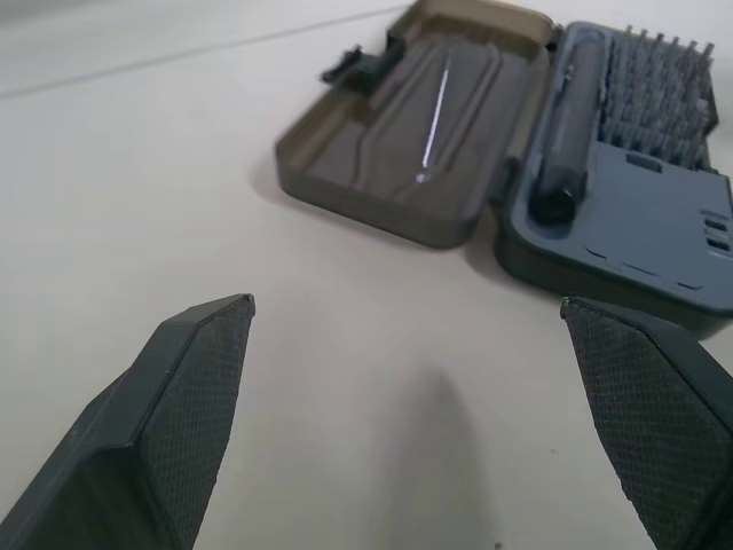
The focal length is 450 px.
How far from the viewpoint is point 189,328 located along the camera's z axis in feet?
0.24

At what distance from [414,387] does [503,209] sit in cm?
7.5

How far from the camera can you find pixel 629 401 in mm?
76

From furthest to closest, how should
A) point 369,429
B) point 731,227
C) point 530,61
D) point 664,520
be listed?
1. point 530,61
2. point 731,227
3. point 369,429
4. point 664,520

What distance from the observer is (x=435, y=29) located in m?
0.28

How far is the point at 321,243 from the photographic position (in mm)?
172

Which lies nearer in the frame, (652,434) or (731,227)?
(652,434)

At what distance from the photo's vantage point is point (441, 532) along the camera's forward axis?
0.365ft

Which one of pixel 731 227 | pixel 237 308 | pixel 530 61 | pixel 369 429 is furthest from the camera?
pixel 530 61

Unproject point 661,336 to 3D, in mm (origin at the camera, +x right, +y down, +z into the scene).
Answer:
(48, 10, 72)

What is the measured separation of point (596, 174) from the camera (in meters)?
0.18

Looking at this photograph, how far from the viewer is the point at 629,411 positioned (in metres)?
0.07

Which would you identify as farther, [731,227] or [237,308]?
[731,227]

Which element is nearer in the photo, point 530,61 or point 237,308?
point 237,308

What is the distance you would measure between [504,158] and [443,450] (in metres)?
0.13

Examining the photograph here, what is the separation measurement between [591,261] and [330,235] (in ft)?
0.30

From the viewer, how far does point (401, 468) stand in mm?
120

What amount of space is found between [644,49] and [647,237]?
143mm

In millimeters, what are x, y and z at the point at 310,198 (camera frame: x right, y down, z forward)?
(-22, -31, 182)

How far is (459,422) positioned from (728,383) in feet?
0.25

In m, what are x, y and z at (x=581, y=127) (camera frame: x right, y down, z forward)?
(0.089, -0.062, 0.186)

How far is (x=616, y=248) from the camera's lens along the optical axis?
0.506 feet
